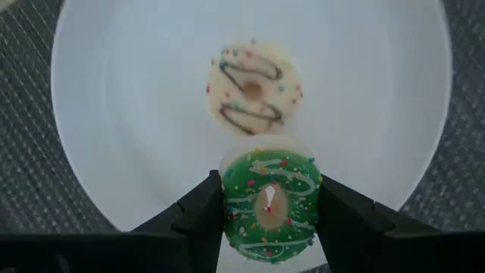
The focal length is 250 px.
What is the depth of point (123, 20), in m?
0.138
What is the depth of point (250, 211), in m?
0.091
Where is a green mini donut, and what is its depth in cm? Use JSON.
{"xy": [271, 178], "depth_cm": 8.6}
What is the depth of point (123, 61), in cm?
14.1
